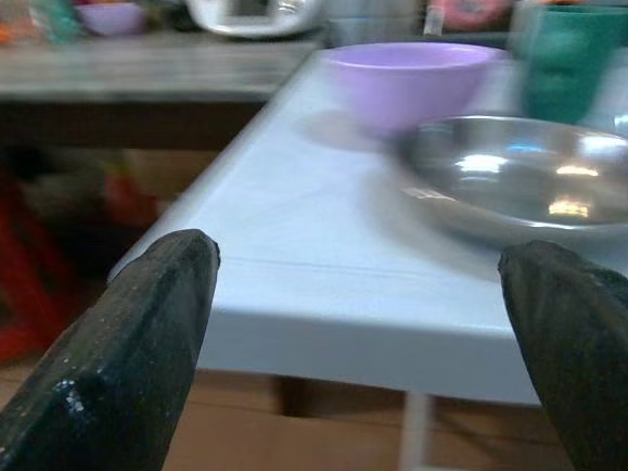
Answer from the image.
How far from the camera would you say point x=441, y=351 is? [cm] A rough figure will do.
roughly 17 cm

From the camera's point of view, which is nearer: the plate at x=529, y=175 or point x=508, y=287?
point x=508, y=287

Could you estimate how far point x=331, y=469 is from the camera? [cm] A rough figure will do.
roughly 84 cm

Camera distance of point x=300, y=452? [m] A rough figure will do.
roughly 0.88 m

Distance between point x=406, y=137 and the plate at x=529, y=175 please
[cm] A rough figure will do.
roughly 8 cm

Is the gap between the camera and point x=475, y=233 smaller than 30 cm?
yes

